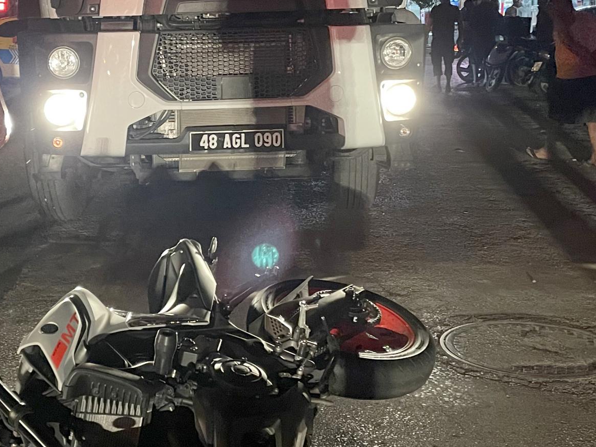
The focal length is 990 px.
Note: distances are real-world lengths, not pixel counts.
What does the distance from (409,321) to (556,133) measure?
6981 millimetres

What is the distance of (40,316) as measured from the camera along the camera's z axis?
535 cm

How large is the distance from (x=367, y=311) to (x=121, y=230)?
11.9ft

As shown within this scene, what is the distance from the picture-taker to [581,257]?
6780 mm

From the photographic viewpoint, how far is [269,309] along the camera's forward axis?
408 cm

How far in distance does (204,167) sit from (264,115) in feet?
1.71

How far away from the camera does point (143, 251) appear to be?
22.1ft

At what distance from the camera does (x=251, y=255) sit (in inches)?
263

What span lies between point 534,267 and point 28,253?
10.8ft

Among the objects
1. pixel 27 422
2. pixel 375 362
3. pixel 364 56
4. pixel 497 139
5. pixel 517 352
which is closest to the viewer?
pixel 27 422

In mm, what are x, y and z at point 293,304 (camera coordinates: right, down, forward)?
(-22, 327, 4088)

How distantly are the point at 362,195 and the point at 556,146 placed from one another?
4765mm

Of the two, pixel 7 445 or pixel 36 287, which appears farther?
pixel 36 287

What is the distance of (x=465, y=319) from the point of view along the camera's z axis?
216 inches

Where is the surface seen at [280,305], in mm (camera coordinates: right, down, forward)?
(-76, 332, 4088)

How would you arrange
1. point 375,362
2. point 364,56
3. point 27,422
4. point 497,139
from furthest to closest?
point 497,139
point 364,56
point 375,362
point 27,422

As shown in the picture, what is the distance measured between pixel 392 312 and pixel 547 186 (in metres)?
5.25

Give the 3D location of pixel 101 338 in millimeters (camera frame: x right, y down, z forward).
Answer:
(-630, 370, 3151)

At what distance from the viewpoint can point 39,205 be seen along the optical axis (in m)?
7.16

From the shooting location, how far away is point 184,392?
2892 millimetres

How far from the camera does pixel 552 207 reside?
27.2ft

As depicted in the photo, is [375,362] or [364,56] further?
[364,56]

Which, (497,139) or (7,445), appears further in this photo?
(497,139)
